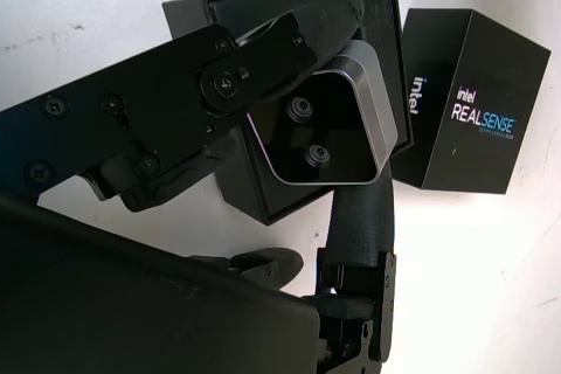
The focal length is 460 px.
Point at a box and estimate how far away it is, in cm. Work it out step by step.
Location: (473, 70)
Endpoints: (463, 191), (479, 14)
Size in the image = √((479 − 463)² + (191 − 14)²) = 178 px
Physical size ≈ 9.7 cm
Depth = focal length × physical size / size in the image = 460 × 9.7 / 178 = 25.1 cm
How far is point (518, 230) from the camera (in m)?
0.41
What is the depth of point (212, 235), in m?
0.21
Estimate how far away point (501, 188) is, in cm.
29.5
